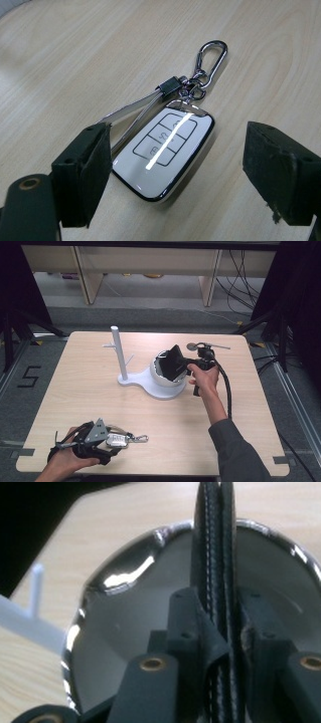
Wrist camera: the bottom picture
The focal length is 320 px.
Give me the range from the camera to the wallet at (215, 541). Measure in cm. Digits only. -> 11
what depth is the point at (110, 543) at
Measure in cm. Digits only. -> 43
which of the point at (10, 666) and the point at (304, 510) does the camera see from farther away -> point at (10, 666)
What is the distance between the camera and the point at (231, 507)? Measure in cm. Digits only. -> 12
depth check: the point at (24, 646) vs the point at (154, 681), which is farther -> point at (24, 646)
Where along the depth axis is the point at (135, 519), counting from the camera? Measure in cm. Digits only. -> 42
